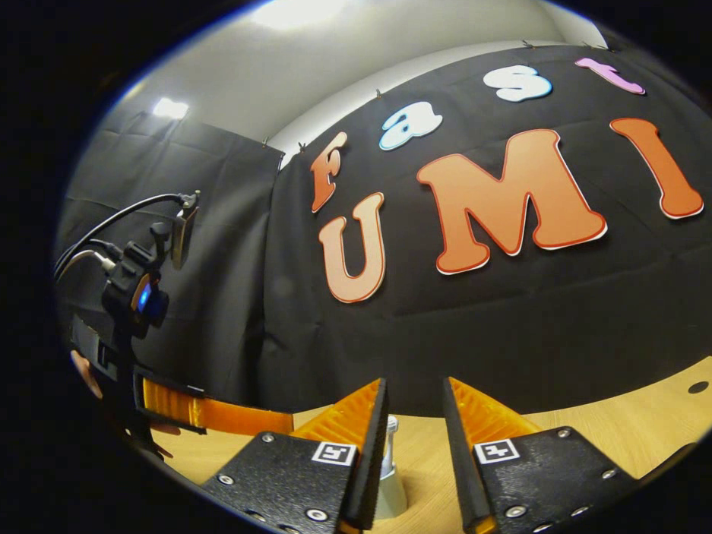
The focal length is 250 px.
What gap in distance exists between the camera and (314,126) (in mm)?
1353

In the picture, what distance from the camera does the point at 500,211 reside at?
40.9cm

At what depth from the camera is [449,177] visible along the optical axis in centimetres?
50.3

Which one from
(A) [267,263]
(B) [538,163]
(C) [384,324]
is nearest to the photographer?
(B) [538,163]

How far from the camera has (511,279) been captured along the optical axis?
15.38 inches

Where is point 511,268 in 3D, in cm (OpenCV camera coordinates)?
(29.1, 0.1, 39.3)

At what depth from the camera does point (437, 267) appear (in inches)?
20.58

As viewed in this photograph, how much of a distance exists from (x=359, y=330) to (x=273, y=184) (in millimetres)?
1032

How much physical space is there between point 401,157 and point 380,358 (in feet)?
2.15

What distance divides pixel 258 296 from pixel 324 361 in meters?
0.45

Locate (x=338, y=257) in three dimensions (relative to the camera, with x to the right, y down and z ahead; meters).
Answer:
(-0.060, -0.035, 0.822)

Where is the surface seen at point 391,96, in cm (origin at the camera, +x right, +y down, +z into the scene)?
(8.8, -79.4, 75.5)

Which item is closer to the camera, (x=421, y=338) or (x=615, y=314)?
(x=615, y=314)

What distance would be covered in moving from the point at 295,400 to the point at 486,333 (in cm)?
83.4

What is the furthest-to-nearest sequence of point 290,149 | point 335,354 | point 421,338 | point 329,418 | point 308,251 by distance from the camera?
point 290,149 → point 308,251 → point 335,354 → point 421,338 → point 329,418

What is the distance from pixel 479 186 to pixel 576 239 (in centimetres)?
24.1

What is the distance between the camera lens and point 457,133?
506 mm

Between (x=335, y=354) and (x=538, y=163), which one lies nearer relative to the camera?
(x=538, y=163)

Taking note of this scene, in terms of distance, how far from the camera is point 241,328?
3.090 ft

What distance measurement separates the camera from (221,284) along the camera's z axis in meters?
0.95

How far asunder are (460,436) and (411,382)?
1.755ft

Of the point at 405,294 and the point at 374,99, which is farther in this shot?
the point at 374,99

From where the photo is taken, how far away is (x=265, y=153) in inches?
47.44
